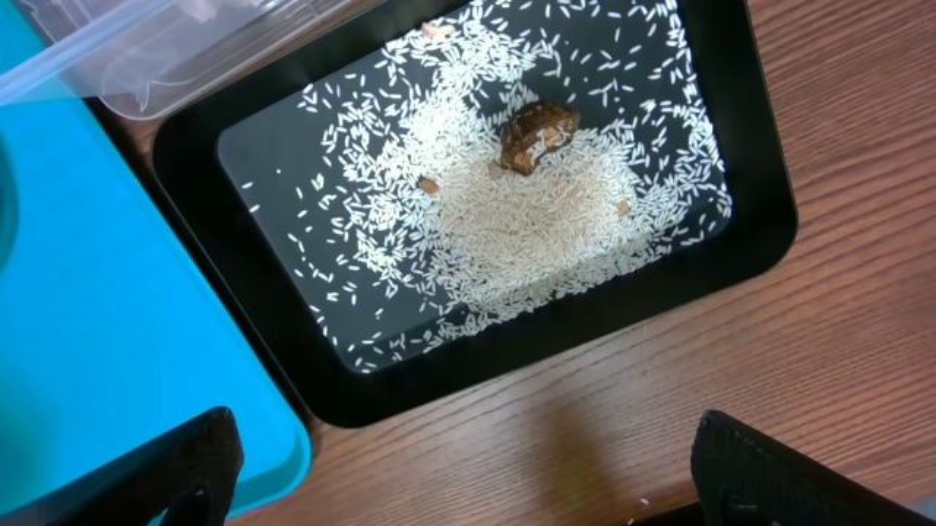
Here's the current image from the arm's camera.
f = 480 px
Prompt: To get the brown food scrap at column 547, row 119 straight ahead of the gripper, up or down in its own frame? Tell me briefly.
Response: Shift up.

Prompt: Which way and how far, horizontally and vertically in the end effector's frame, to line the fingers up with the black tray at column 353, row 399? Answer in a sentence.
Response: The gripper should go 6.8 cm to the left and 12.5 cm down.

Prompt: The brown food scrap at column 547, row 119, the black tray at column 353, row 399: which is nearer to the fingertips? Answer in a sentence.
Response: Comparing distances from the fingertips to the brown food scrap at column 547, row 119 and to the black tray at column 353, row 399, the shorter one belongs to the brown food scrap.

